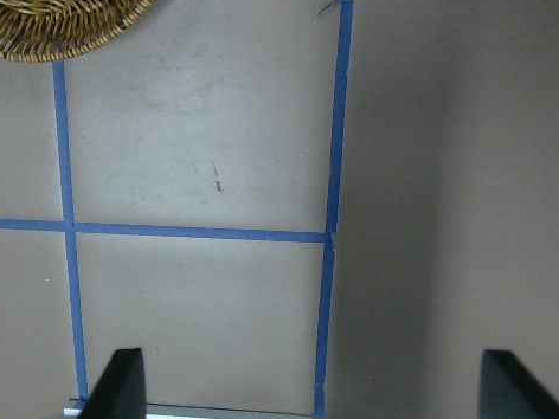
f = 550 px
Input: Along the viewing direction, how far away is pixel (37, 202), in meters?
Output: about 0.469 m
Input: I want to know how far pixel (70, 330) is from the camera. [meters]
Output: about 0.508 m
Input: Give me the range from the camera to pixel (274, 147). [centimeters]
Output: about 44.8 cm
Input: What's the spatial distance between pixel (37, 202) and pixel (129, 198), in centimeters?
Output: about 8.1 cm
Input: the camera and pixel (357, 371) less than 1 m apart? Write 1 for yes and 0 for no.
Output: 1
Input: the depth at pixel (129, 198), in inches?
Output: about 18.3 in
